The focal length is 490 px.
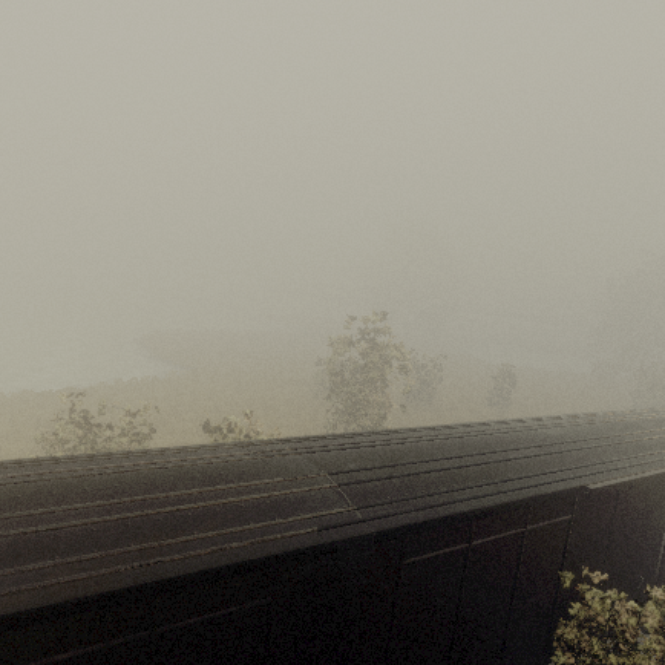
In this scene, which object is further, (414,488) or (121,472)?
(414,488)

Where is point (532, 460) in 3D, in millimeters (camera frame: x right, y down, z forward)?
(3890, 2480, 9250)

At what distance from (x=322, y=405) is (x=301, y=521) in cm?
2442

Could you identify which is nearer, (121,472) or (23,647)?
(23,647)

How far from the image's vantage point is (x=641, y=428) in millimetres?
12490

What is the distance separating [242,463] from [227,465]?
23 cm

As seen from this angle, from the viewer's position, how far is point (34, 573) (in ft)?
15.8

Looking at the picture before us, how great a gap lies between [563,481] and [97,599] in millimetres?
7522

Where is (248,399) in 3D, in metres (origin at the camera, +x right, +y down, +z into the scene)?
(-5.03, 4.14, 30.62)

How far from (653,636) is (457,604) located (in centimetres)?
361

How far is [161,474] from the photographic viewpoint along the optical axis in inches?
268

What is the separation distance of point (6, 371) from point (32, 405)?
10402 millimetres

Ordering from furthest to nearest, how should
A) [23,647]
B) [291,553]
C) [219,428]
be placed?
1. [219,428]
2. [291,553]
3. [23,647]

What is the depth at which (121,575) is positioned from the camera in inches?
196

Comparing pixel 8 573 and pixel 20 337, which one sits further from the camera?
pixel 20 337

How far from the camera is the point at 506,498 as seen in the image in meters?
7.75

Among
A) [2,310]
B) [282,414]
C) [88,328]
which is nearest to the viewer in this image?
[282,414]

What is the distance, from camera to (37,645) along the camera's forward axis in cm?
458
